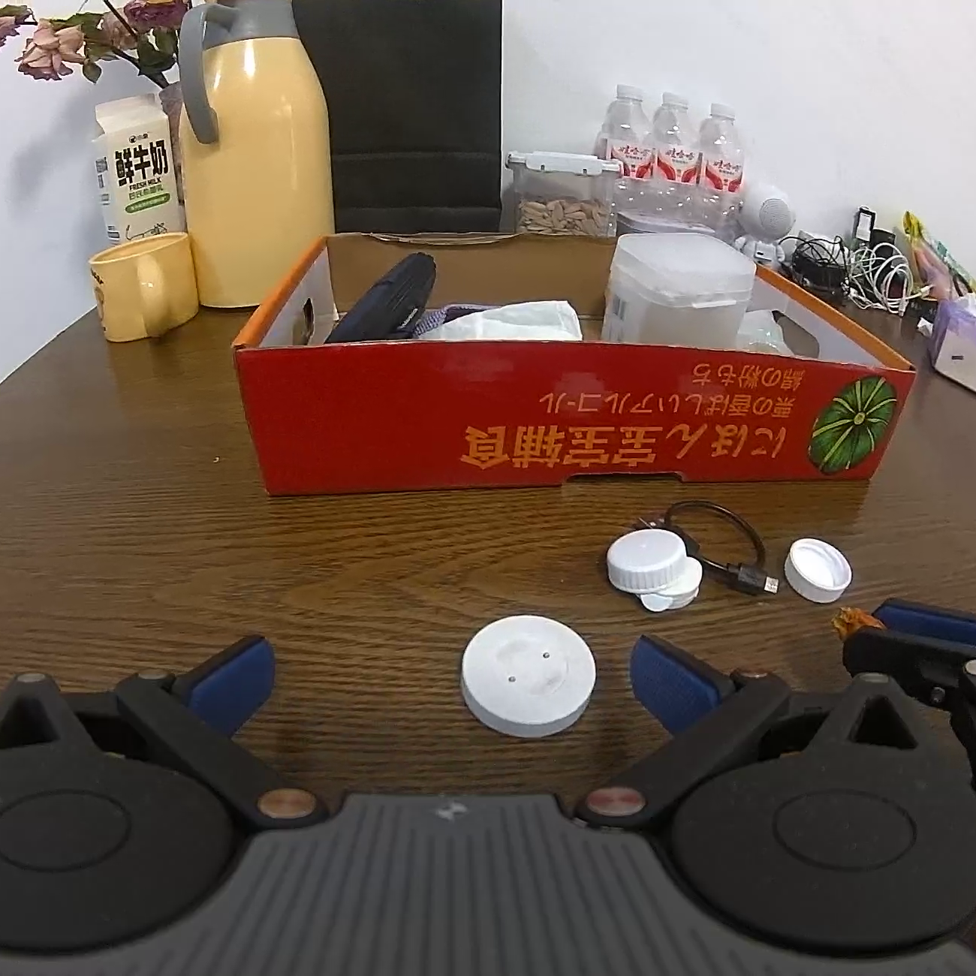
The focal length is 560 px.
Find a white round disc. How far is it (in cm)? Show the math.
Pixel: (527, 684)
Opposite edges: (459, 677), (597, 677)
Apparent span = 597 − 459 = 138 px
Physical span ≈ 4.1 cm
Depth = focal length × physical span / apparent span = 560 × 4.1 / 138 = 16.6 cm
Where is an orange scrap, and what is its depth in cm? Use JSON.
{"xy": [850, 618], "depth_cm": 14.8}
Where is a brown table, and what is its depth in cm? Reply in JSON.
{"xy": [82, 541], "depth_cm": 21.6}
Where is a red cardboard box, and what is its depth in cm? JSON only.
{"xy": [570, 444], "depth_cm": 22.8}
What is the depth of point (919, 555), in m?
0.206
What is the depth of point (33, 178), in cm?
53.8
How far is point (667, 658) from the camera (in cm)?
11.9
